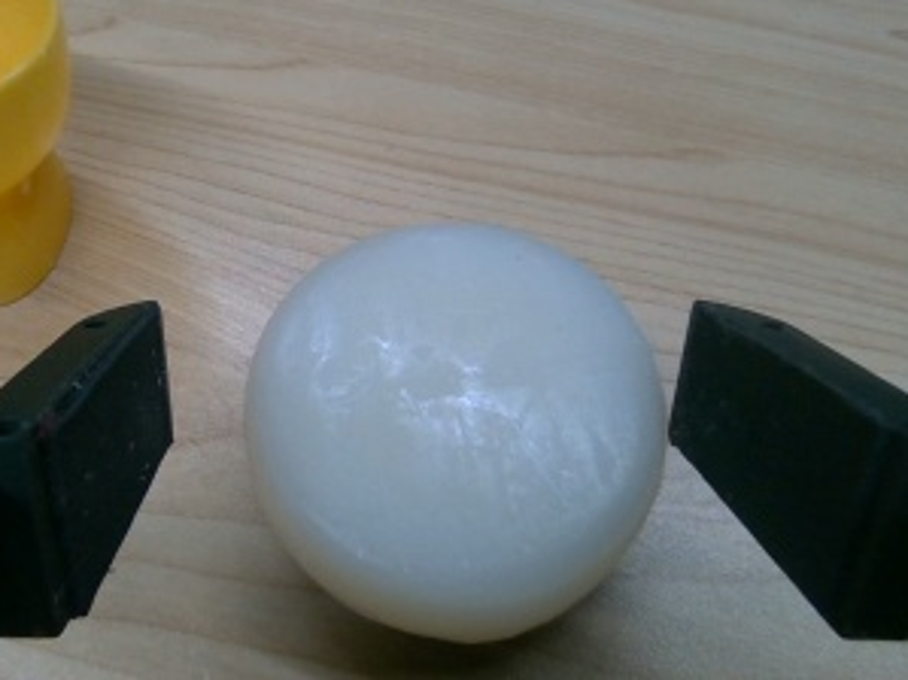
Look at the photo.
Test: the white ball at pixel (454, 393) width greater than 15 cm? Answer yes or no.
no
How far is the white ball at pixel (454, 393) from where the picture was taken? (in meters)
0.096
